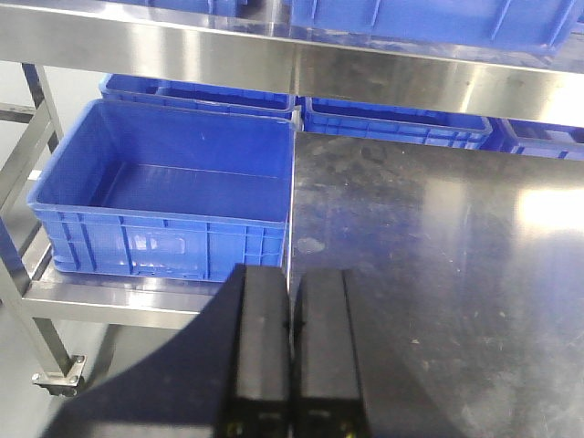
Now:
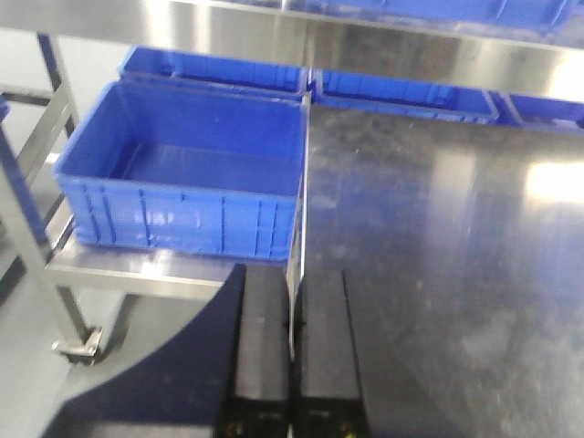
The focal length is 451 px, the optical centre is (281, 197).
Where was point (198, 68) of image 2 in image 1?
[184, 84]
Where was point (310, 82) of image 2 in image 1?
[300, 96]
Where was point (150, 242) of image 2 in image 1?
[132, 269]
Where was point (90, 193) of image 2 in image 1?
[68, 221]
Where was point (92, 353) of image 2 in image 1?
[75, 383]
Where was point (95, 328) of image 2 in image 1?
[77, 358]
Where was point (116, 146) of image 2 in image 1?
[98, 167]
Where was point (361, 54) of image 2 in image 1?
[349, 80]
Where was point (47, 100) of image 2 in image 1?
[30, 116]
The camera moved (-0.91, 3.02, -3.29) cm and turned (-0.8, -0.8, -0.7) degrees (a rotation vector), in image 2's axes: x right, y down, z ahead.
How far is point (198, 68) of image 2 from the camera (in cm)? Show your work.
In image 1: (184, 84)
Lens distortion: small
With the camera's turn undone = (184, 84) rotated by (0.8, 0.8, 0.7) degrees = (192, 76)
Shift in y = 76 - 68 = 8 px, too small to triangulate
Depth by eye ≈ 126.0 cm
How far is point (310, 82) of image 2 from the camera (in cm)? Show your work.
In image 1: (300, 96)
Lens distortion: small
With the camera's turn undone = (300, 96) rotated by (0.8, 0.8, 0.7) degrees = (308, 90)
Shift in y = 90 - 82 = 8 px, too small to triangulate
Depth by eye ≈ 115.2 cm
